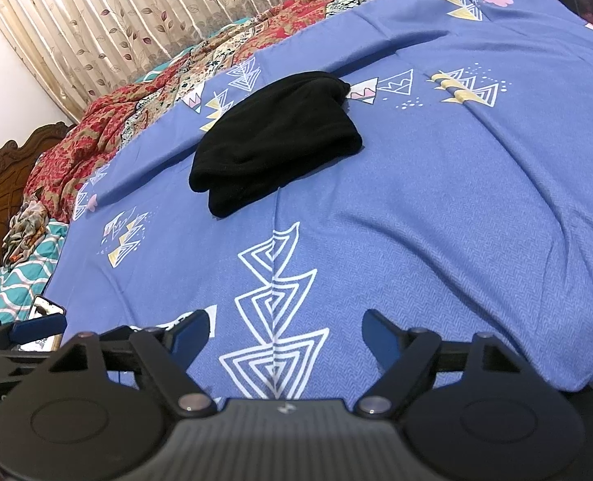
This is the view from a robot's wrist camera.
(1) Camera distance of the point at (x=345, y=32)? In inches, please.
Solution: about 19.9 inches
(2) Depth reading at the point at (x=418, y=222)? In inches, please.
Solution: about 8.7 inches
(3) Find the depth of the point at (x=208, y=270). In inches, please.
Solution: about 12.9 inches
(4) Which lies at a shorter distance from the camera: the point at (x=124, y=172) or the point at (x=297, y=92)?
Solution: the point at (x=297, y=92)
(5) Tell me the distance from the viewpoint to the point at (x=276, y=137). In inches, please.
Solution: about 13.7 inches
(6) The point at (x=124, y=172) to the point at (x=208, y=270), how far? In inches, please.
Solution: about 22.0 inches
